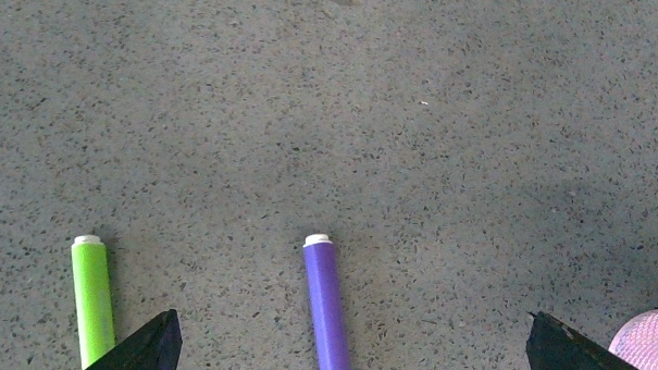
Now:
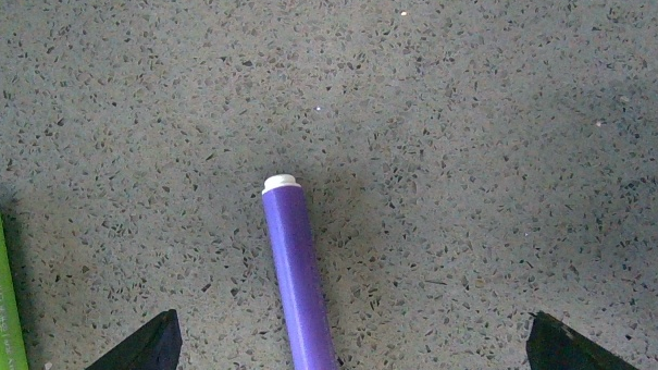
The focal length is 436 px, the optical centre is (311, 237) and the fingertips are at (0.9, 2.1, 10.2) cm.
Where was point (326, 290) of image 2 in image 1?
[346, 322]
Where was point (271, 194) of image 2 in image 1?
[311, 247]
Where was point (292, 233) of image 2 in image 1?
[324, 277]
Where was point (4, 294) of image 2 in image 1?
[106, 308]
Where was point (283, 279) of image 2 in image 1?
[316, 310]
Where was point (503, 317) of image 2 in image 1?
[478, 351]
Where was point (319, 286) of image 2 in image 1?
[342, 318]
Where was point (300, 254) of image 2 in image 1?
[330, 293]
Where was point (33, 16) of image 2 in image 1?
[140, 104]
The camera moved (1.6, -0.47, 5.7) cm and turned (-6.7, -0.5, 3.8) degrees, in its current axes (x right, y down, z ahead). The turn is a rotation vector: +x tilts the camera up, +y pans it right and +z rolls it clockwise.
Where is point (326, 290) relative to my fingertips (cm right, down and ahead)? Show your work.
Match in image 1: (346, 322)
Lens distortion: small
Corrected for the turn = (346, 322) rotated by (6.7, 0.5, -3.8) degrees = (353, 268)
Disparity in x = 353 - 326 = 27 px
Pixels from centre = 353 - 311 = 42 px
Depth = (focal length * move right - pixels from centre * move ahead) / disparity = (436 * 1.6 - 42 * 5.7) / 27 = (697.6 - 239.4) / 27 = 458.2 / 27 = 17.0 cm
Right of the camera = (x - centre x) * depth / focal length = (326 - 311) * 17.0 / 436 = 0.6 cm
Down from the camera = (y - centre y) * depth / focal length = (290 - 237) * 17.0 / 436 = 2.1 cm
From the fingertips = (right, down, depth) - fingertips = (0.6, 2.1, 17.0) - (0.9, 2.1, 10.2) = (-0.3, 0.0, 6.8) cm
Between the fingers? no
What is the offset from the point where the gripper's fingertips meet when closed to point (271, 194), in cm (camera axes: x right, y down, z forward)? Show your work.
Match in image 1: (311, 247)
Lens distortion: small
Corrected for the turn = (311, 247) rotated by (6.7, 0.5, -3.8) degrees = (314, 196)
Disparity in x = 314 - 271 = 43 px
Pixels from centre = 314 - 311 = 3 px
Depth = (focal length * move right - pixels from centre * move ahead) / disparity = (436 * 1.6 - 3 * 5.7) / 43 = (697.6 - 17.1) / 43 = 680.5 / 43 = 15.8 cm
Right of the camera = (x - centre x) * depth / focal length = (271 - 311) * 15.8 / 436 = -1.4 cm
Down from the camera = (y - centre y) * depth / focal length = (194 - 237) * 15.8 / 436 = -1.6 cm
From the fingertips = (right, down, depth) - fingertips = (-1.4, -1.6, 15.8) - (0.9, 2.1, 10.2) = (-2.3, -3.7, 5.6) cm
Between the fingers? no
